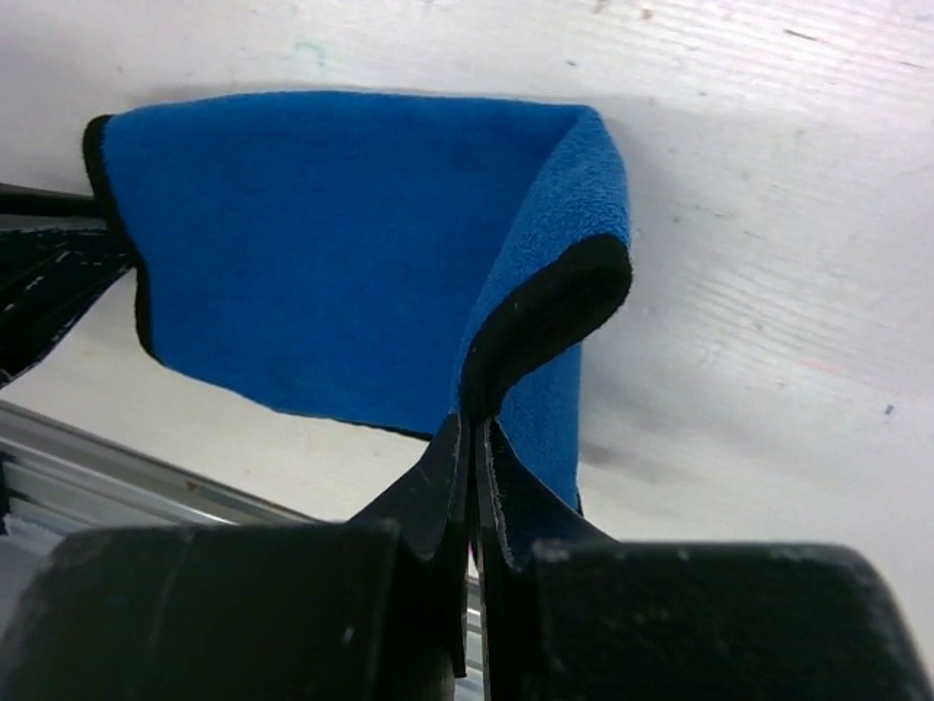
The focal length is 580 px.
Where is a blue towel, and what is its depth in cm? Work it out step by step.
Pixel: (394, 262)
Opposite edges: (307, 413), (385, 95)
Size in the image = √((385 - 307)² + (413 - 95)²) = 327 px
True size ≈ 13.9 cm
Depth = focal length × true size / size in the image = 580 × 13.9 / 327 = 24.7 cm
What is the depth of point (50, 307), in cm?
22.3
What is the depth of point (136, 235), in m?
0.233
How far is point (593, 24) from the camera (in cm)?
19.0
